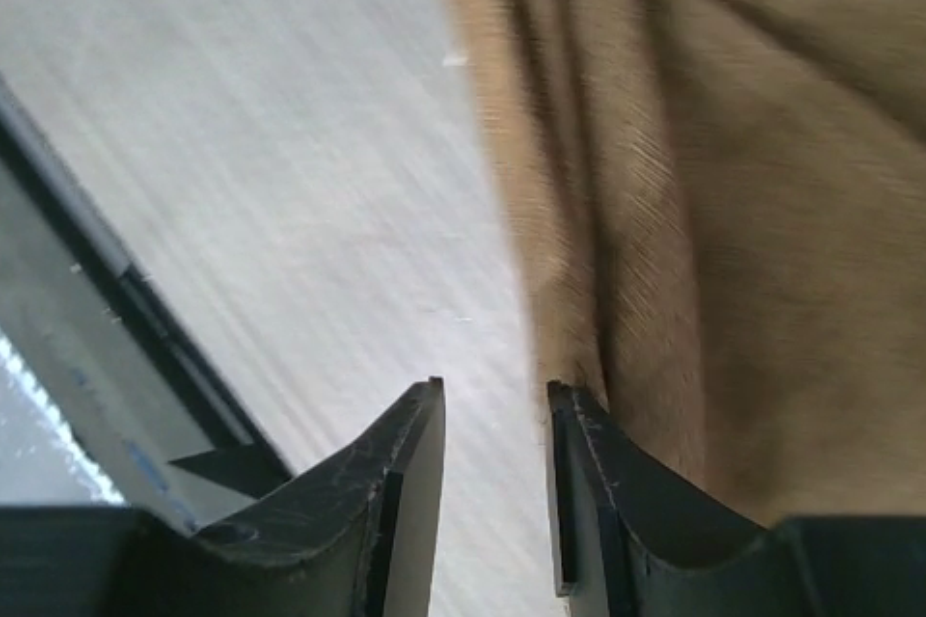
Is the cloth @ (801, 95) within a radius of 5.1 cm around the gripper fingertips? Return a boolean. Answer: False
